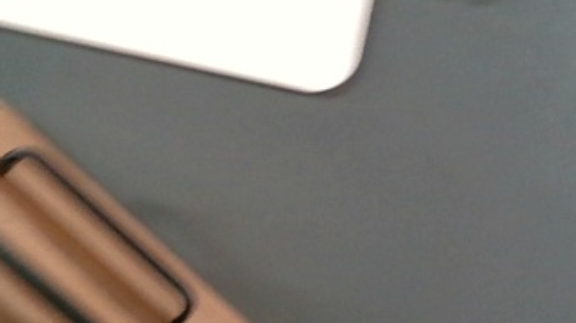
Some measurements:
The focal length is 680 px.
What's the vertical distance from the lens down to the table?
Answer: 590 mm
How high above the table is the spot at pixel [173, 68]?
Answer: 0 mm
